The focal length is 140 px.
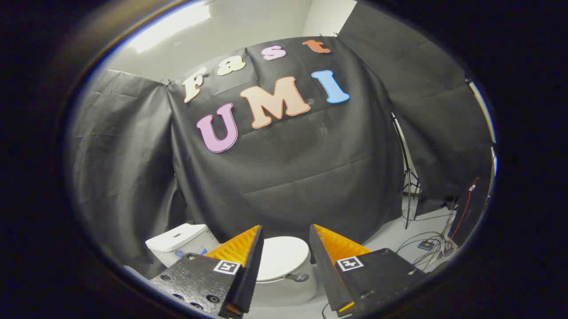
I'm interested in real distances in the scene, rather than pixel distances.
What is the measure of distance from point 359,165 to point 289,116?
46.7cm

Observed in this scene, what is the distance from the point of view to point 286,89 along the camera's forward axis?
0.732m

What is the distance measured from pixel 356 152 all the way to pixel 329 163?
0.550ft

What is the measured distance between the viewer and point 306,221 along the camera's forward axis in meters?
0.670

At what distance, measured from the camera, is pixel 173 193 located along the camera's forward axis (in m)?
0.603

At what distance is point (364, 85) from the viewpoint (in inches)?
26.08

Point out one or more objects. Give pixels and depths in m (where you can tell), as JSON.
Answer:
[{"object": "tank", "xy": [177, 241]}, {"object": "thin light stand", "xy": [411, 180]}, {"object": "pale floor", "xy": [390, 237], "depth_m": 0.521}, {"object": "toilet lid", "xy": [280, 258]}, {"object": "black cloth wall", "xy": [289, 177], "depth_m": 0.691}]

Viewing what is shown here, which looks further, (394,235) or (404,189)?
(404,189)

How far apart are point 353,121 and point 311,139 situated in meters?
0.268

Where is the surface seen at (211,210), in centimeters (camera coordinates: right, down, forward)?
(-44.8, 32.2, 71.1)

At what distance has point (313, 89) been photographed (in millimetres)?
725

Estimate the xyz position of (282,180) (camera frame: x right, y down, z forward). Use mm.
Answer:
(-30, 103, 693)

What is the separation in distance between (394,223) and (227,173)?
107.3 cm

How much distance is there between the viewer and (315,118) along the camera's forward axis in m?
0.711

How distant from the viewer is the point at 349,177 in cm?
67.1

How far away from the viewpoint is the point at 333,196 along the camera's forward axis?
0.670m
